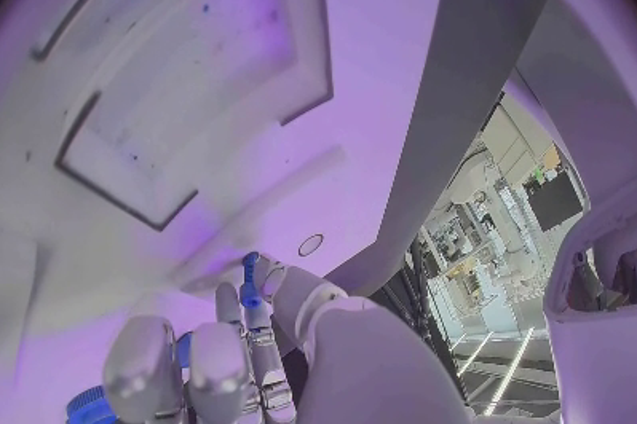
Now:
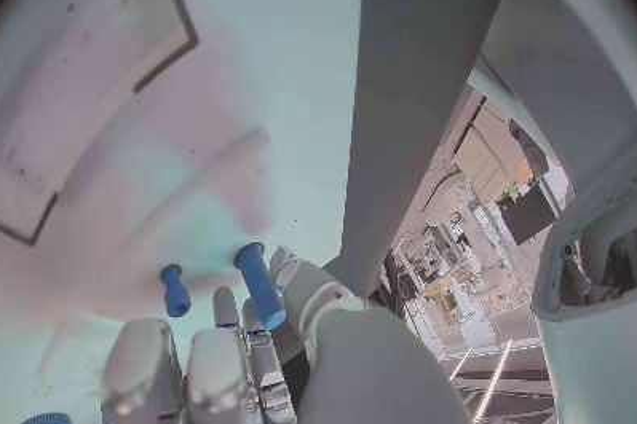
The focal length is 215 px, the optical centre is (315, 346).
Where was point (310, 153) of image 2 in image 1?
[370, 164]
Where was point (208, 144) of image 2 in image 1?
[300, 160]
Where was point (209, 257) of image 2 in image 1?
[281, 246]
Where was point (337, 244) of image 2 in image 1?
[375, 232]
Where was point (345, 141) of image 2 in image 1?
[397, 153]
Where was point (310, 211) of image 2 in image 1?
[361, 207]
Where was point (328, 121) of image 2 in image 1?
[387, 140]
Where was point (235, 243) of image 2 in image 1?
[302, 235]
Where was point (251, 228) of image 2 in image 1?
[316, 223]
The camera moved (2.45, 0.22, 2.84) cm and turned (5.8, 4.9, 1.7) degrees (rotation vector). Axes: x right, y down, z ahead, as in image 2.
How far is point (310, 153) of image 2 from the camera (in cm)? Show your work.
Same point in image 1: (370, 164)
Lens distortion: too large to triangulate
Depth ≈ 9.9 cm
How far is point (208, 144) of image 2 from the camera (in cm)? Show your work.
Same point in image 1: (300, 160)
Lens distortion: too large to triangulate
Depth ≈ 6.2 cm
